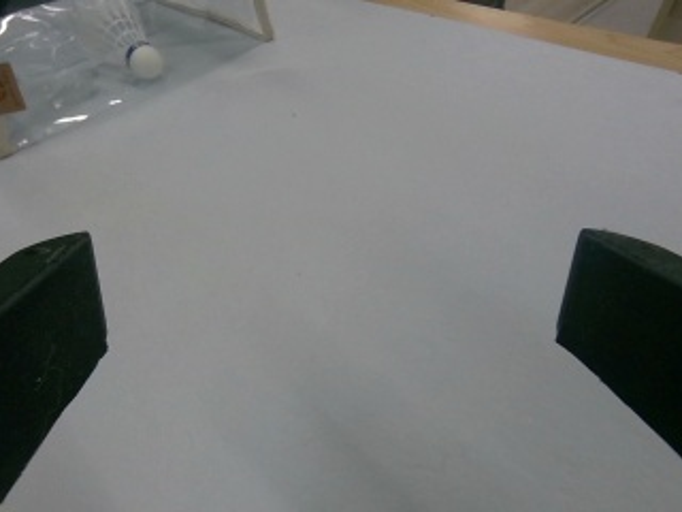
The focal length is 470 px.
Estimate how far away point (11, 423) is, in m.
0.062
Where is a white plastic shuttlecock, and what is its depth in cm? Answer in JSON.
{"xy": [107, 24], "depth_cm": 37.4}
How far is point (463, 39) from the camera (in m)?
0.388
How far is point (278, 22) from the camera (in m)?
0.450
